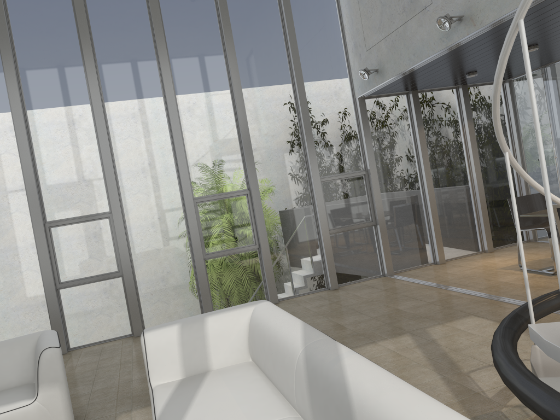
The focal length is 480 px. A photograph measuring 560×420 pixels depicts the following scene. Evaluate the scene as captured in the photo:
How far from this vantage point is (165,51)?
6.35 metres

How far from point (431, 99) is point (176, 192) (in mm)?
4215

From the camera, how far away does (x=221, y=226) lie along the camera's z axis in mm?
6616

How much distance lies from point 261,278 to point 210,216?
1110 mm

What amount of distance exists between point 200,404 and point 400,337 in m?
2.31

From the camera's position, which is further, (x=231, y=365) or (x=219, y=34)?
(x=219, y=34)

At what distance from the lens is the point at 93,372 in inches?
195

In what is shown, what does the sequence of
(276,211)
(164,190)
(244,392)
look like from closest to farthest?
(244,392)
(164,190)
(276,211)

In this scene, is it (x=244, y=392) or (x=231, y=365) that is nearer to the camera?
(x=244, y=392)

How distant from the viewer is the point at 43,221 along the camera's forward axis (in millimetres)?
5929

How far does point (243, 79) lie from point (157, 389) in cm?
473

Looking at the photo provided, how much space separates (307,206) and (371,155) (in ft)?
4.05

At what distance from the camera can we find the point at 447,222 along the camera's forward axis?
7.66 m

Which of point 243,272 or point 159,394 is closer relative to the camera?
point 159,394

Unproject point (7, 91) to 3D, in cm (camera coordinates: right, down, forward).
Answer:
(-331, -145, 589)

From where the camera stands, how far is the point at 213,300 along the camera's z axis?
6560 millimetres

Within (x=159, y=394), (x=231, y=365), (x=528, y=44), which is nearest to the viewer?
(x=159, y=394)

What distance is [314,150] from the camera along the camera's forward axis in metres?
6.91

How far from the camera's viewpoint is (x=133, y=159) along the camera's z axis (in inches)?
248

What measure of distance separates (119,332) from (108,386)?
183 centimetres

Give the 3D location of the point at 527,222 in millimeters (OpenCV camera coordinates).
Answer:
(3188, 166, 6248)

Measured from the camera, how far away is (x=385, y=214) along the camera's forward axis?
24.1 feet

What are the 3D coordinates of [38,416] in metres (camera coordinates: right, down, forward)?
(-1.61, 1.38, 3.24)
